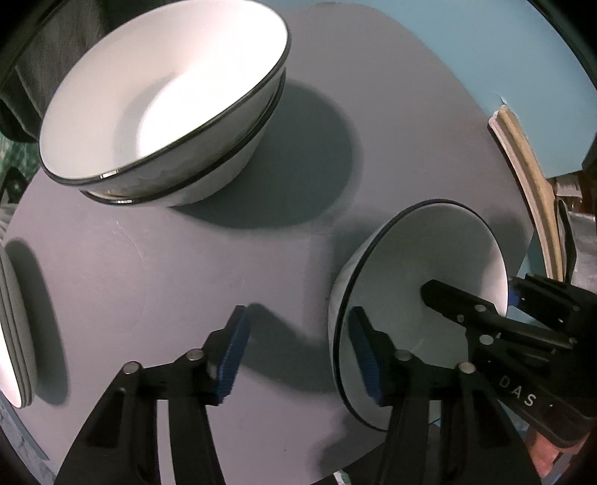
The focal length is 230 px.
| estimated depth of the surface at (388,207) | 13.6 cm |
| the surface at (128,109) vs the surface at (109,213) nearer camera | the surface at (128,109) |
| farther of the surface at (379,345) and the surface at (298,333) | the surface at (298,333) |
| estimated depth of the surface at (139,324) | 11.1 cm |
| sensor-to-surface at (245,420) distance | 11.7 cm |
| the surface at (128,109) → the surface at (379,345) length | 18.2 cm |
